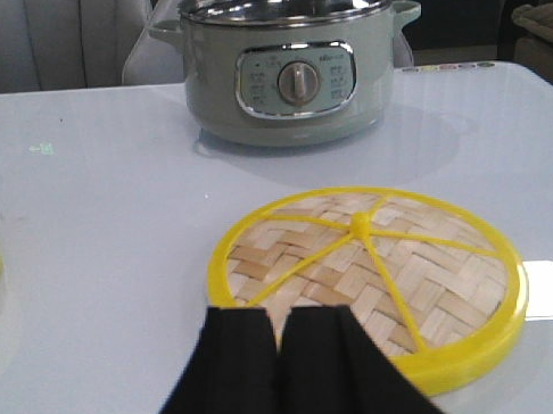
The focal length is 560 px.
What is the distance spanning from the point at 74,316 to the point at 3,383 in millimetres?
64

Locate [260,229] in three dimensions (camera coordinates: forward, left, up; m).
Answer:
(0.433, 0.013, -0.017)

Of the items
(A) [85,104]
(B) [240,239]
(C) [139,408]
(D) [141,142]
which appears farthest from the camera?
(A) [85,104]

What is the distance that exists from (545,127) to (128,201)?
0.463 metres

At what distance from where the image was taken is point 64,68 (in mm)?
1441

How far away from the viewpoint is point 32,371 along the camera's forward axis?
13.79 inches

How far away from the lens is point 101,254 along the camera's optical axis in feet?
1.512

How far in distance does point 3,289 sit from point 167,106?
15.81 inches

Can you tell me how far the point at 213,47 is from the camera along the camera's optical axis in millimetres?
560

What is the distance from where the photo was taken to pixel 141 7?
51.10 inches

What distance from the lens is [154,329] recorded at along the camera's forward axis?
37.7 cm

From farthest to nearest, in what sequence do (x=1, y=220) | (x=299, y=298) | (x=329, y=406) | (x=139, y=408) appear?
1. (x=1, y=220)
2. (x=299, y=298)
3. (x=139, y=408)
4. (x=329, y=406)

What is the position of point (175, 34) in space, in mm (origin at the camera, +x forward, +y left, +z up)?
(603, 109, 186)

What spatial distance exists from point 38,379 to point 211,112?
339 mm

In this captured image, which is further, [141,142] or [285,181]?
[141,142]

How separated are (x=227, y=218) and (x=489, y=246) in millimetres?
220

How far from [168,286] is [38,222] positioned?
0.565 feet

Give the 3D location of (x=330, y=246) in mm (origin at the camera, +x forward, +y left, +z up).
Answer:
(382, -37, -27)

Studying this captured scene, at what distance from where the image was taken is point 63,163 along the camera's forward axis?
626mm

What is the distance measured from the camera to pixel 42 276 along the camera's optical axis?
0.438m

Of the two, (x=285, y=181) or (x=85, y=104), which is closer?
(x=285, y=181)

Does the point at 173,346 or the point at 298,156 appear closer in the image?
the point at 173,346

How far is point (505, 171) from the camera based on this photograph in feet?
1.807
